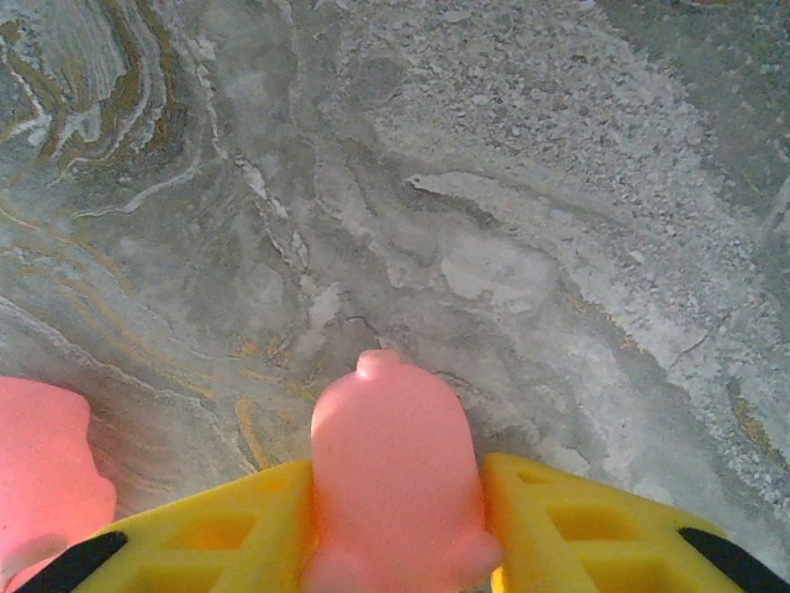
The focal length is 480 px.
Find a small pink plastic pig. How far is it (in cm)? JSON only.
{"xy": [396, 478], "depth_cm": 7.5}
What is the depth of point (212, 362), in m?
0.104
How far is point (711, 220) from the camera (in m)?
0.104
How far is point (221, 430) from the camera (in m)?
0.103
